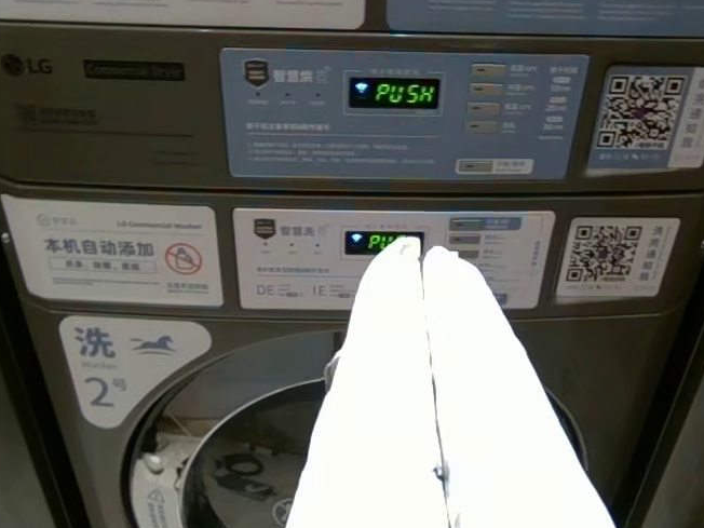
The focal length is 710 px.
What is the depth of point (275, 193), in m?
0.600
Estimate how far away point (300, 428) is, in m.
0.789
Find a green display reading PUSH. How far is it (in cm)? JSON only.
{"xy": [377, 92], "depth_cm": 54.8}
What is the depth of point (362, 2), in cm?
51.0
